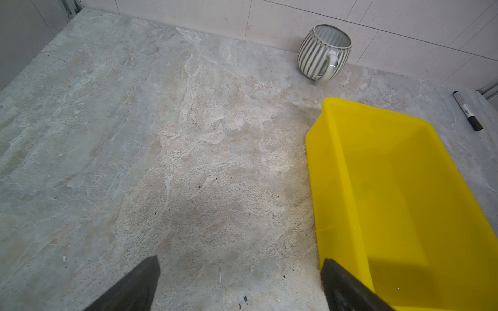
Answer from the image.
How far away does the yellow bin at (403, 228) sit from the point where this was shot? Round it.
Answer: 25 cm or so.
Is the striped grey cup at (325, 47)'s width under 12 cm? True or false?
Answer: true
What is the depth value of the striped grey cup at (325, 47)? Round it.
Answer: I'd estimate 32 cm.
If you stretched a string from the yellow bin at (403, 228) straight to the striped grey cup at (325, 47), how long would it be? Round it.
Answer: Just about 31 cm.
